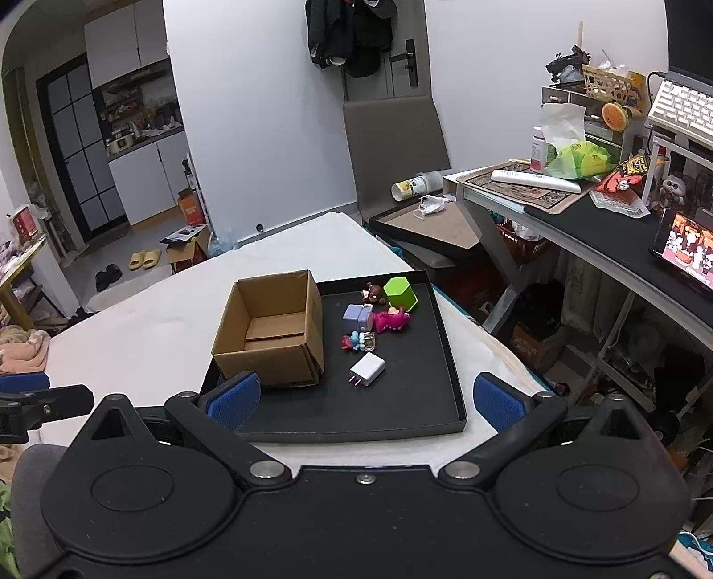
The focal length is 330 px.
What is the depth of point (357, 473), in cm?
5.7
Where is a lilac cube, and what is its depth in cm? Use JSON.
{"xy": [354, 316], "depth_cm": 58.7}
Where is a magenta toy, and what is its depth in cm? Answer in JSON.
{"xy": [391, 321], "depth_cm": 59.1}
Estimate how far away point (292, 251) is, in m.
0.887
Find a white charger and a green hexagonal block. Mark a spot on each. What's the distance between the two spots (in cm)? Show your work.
White charger: pixel (368, 370), depth: about 51.8 cm
Green hexagonal block: pixel (400, 292), depth: about 60.4 cm
Offset across the image: about 13.7 cm
Depth offset = 60.4 - 51.8 = 8.6 cm
Straight-line distance = sqrt(offset across the image^2 + depth offset^2) = sqrt(13.7^2 + 8.6^2) = 16.2 cm
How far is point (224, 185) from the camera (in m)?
1.661
